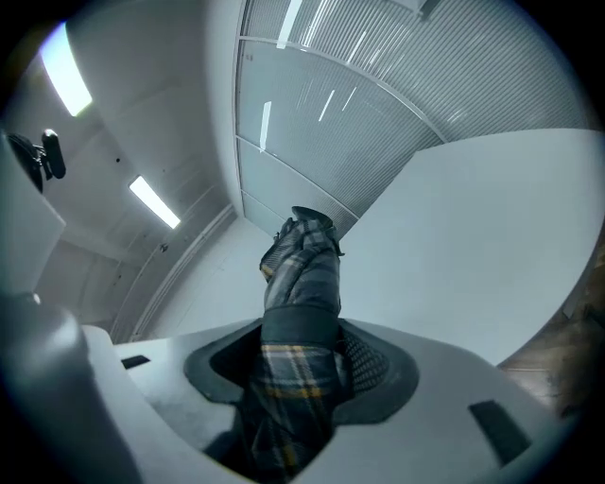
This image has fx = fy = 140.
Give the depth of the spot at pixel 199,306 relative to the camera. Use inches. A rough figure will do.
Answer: 95 inches
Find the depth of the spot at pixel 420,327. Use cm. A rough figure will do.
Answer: 20 centimetres
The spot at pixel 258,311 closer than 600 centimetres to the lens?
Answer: Yes
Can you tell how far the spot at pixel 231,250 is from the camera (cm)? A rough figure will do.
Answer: 294 centimetres
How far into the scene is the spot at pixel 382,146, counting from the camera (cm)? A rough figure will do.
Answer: 82 centimetres
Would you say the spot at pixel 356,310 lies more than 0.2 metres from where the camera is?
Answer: Yes
